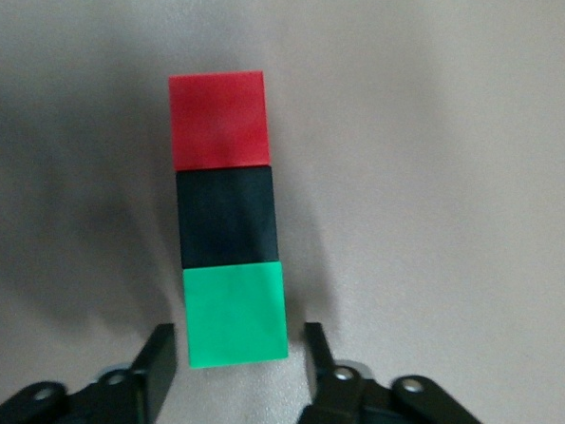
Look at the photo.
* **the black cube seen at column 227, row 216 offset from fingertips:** left 0 centimetres, up 6 centimetres and back 3 centimetres
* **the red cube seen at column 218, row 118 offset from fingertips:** left 0 centimetres, up 9 centimetres and back 3 centimetres
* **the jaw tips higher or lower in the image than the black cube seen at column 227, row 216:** lower
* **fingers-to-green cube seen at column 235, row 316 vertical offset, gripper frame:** up 3 centimetres
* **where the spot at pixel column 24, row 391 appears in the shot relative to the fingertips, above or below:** below
